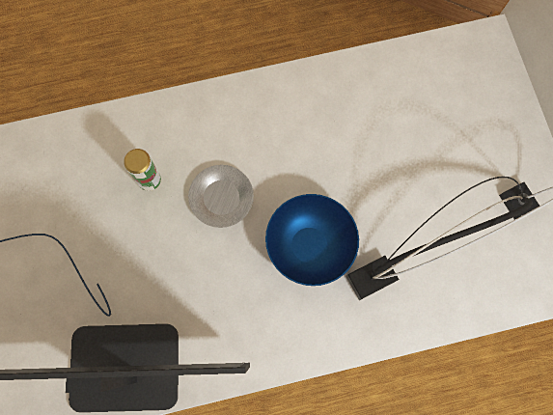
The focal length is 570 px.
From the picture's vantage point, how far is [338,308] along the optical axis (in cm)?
119.7

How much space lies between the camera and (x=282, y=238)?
121.7 cm

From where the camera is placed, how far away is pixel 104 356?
114.9 centimetres

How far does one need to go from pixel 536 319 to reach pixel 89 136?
3.425 feet

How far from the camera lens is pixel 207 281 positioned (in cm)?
120.3

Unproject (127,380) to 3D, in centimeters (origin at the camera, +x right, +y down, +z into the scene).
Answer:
(-28.0, 32.7, 106.1)

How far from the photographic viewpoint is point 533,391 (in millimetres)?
2027

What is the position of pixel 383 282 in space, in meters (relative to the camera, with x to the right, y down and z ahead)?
(0.220, 0.154, 1.182)

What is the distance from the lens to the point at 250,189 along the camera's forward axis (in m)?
1.238

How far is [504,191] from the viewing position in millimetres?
1269

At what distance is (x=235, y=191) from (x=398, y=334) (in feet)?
1.504

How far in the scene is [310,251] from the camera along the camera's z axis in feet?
4.005

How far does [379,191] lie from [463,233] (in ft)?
0.834

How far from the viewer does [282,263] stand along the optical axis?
46.85 inches

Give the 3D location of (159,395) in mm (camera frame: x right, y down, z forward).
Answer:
(-235, 378, 1134)

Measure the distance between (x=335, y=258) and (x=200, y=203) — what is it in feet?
1.032
